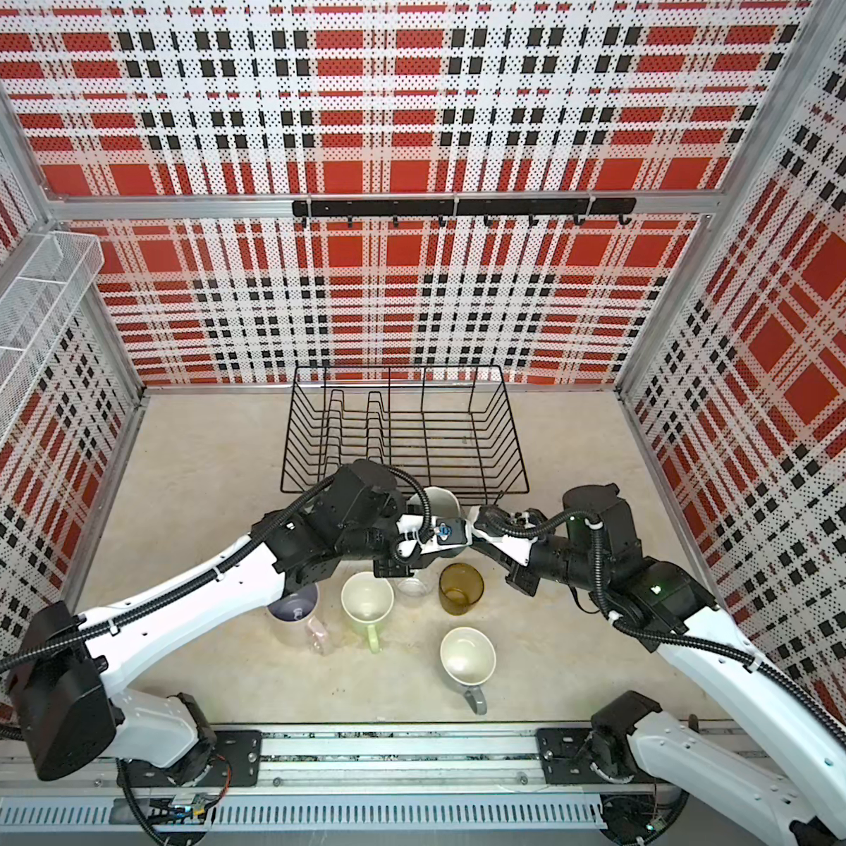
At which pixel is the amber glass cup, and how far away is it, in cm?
(461, 586), 90.1 cm
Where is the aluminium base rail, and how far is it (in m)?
(318, 782), 0.746 m
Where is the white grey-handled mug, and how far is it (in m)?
(468, 656), 0.851 m
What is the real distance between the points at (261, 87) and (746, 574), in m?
1.125
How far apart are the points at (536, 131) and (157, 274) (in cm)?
74.4
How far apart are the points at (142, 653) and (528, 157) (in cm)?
91.4
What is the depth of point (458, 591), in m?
0.906
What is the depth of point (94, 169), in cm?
87.6
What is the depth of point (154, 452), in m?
1.135
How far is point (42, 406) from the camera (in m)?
0.923
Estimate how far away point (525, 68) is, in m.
0.771
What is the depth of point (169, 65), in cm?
76.3
